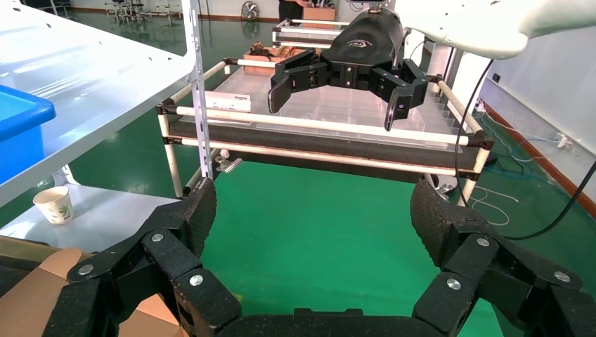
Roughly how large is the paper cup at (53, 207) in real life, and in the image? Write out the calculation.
Actual size ≈ 9.4 cm
Edge pixels: (49, 189), (57, 224)
Size in pixels = √((57 - 49)² + (224 - 189)²) = 36 px
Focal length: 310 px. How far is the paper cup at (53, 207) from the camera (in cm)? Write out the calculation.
Distance from the camera = focal length × actual size / size in pixels = 310 × 9.4 / 36 = 80.9 cm
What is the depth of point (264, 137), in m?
1.030
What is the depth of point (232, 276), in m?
0.550
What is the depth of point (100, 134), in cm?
39.4
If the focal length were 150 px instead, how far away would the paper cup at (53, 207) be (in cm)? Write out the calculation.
Distance from the camera = focal length × actual size / size in pixels = 150 × 9.4 / 36 = 39.2 cm
